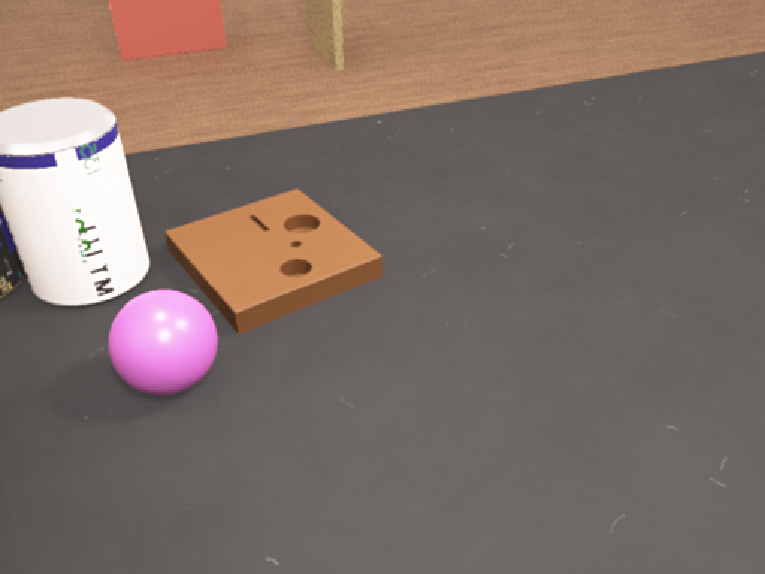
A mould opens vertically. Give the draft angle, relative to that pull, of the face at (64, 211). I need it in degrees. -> 0 degrees
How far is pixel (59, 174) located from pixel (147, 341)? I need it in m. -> 0.116 m
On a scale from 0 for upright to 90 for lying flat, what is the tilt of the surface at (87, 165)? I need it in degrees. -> 0 degrees
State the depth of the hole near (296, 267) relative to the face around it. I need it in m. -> 0.012 m
